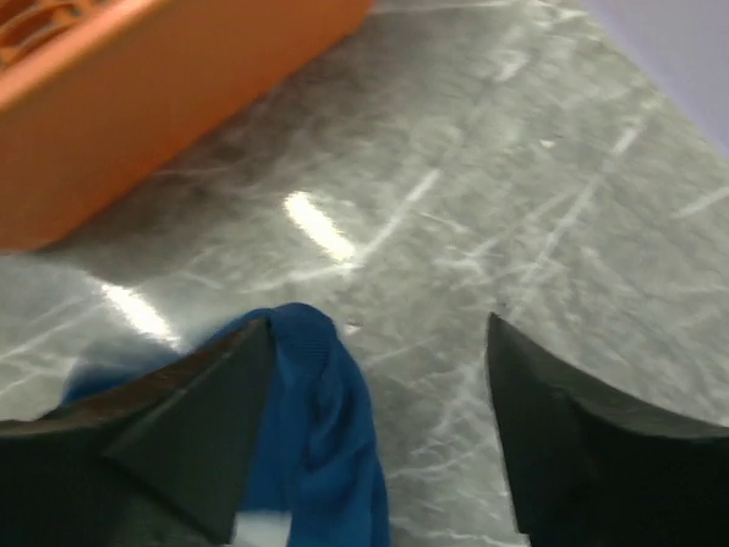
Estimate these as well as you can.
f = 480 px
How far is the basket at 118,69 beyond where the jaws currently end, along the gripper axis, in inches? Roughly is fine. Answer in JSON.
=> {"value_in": 4}
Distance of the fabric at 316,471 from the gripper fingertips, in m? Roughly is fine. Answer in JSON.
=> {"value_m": 0.20}
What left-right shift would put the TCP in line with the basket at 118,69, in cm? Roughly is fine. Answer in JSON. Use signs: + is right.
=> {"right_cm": -11}
